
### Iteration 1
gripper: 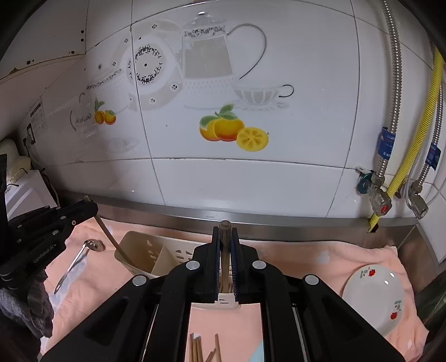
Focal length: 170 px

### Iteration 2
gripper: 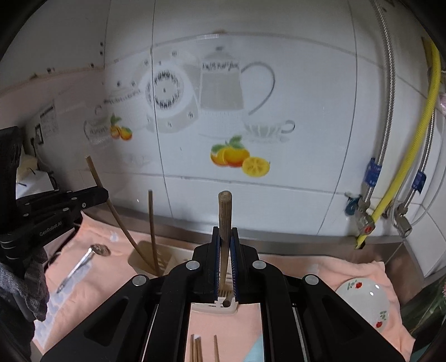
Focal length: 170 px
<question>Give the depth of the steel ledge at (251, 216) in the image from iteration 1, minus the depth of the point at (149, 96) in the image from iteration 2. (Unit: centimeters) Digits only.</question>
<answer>6.8</answer>

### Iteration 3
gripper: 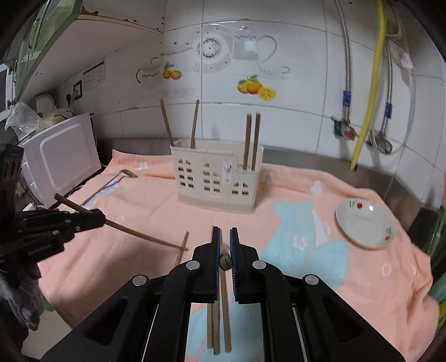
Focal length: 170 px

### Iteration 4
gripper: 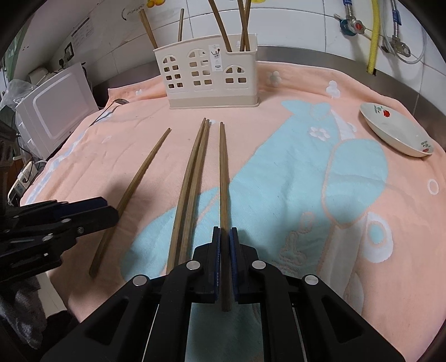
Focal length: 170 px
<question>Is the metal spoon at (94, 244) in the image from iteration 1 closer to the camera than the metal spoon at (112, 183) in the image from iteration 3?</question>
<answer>yes</answer>
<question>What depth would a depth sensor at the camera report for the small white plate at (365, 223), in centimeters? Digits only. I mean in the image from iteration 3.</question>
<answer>32.4</answer>

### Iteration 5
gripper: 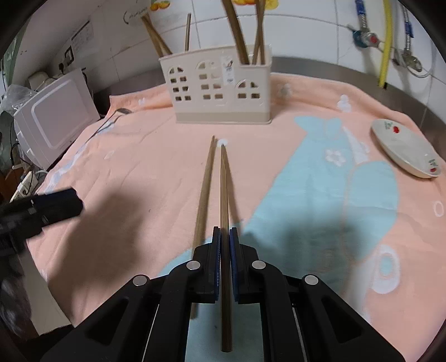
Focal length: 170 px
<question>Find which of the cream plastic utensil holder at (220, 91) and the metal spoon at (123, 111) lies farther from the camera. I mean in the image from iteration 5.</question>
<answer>metal spoon</answer>
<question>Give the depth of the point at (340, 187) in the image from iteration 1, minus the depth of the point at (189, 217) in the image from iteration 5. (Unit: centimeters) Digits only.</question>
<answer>7.6</answer>
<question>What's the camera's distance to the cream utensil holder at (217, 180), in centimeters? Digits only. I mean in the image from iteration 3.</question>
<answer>36.0</answer>
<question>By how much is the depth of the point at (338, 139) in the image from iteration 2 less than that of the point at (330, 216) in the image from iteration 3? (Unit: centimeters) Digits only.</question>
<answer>15.1</answer>
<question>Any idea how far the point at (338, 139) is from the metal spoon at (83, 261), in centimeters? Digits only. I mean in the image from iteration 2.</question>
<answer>66.7</answer>
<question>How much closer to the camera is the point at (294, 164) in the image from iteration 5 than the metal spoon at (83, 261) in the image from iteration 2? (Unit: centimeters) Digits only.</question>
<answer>14.0</answer>
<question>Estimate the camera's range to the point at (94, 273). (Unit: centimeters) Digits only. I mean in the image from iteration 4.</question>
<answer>11.4</answer>
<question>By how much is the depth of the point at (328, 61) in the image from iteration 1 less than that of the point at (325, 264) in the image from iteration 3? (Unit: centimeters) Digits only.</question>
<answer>11.8</answer>
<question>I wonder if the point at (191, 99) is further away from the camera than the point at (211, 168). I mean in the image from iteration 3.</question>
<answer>yes</answer>
